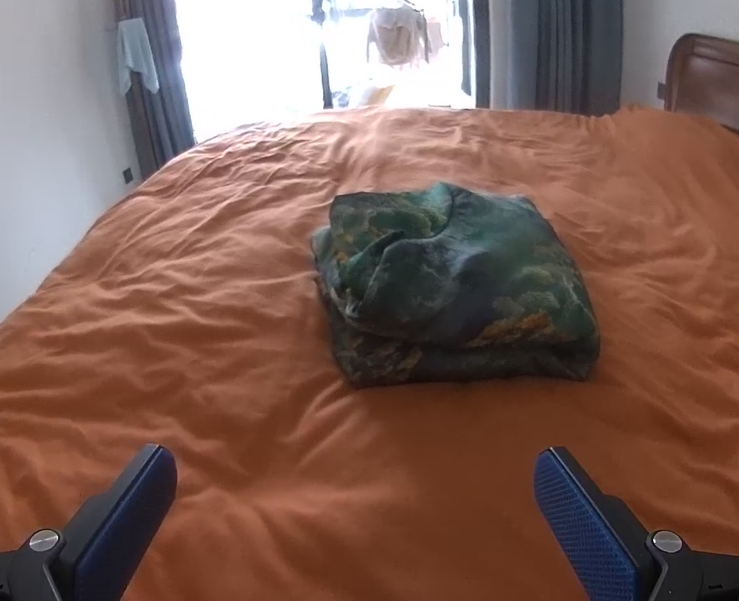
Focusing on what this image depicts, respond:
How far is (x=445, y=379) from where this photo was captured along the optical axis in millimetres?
413

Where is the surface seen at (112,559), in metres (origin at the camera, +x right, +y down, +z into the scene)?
(-0.051, 0.051, 0.062)

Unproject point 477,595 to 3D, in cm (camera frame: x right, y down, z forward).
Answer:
(7.6, 19.8, 23.2)

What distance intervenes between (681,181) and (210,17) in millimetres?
2769

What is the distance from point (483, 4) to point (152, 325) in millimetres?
2658

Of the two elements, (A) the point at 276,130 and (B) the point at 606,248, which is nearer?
(B) the point at 606,248

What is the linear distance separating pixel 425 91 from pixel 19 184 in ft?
8.484

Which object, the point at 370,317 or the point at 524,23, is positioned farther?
the point at 524,23

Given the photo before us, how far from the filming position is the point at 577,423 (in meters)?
0.356

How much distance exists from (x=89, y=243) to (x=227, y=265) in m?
0.390

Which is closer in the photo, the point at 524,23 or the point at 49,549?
the point at 49,549

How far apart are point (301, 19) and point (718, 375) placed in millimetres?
2802

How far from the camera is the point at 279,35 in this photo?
2357mm

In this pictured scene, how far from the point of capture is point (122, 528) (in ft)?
0.224

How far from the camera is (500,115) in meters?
1.488

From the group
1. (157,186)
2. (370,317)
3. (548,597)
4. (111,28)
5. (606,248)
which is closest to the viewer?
(548,597)

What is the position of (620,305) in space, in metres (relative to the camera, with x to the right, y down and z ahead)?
(0.338, 0.002, 0.504)

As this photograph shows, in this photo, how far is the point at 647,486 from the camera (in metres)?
0.286

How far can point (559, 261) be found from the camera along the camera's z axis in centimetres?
44.2

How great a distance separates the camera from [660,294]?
0.519 m

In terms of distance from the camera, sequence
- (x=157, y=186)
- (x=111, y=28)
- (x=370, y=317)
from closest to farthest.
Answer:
1. (x=370, y=317)
2. (x=157, y=186)
3. (x=111, y=28)

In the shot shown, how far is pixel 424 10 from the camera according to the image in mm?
2394

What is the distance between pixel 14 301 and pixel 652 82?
132.46 inches
